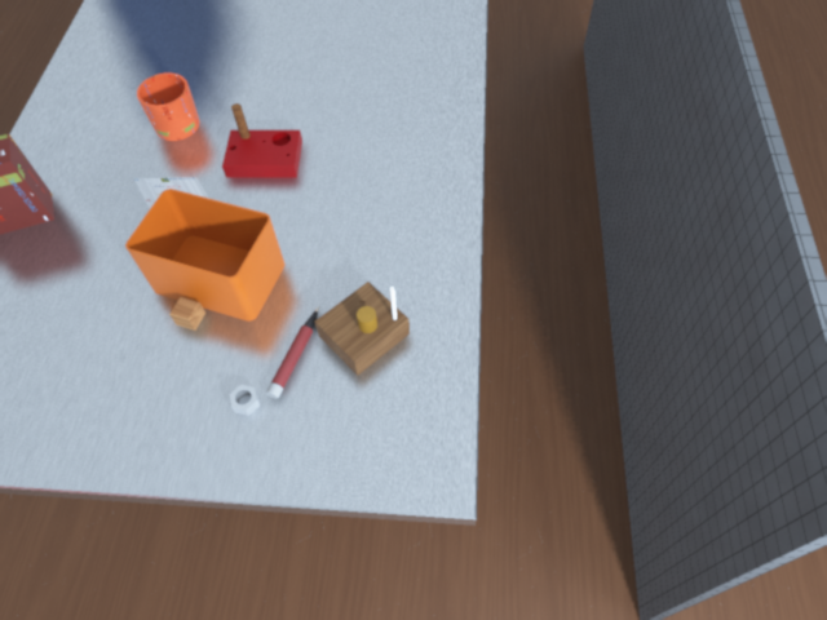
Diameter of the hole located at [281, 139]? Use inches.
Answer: 1.2 inches
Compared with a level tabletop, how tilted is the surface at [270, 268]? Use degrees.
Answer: 90°
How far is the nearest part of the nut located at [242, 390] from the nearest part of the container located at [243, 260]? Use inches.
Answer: 4.1 inches
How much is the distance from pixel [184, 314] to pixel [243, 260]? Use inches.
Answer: 5.0 inches
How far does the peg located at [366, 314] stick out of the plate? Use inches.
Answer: 1.1 inches
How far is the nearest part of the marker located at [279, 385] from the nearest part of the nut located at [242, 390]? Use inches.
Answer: 0.5 inches
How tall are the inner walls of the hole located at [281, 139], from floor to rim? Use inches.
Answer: 0.6 inches
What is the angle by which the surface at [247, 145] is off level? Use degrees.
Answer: 1°
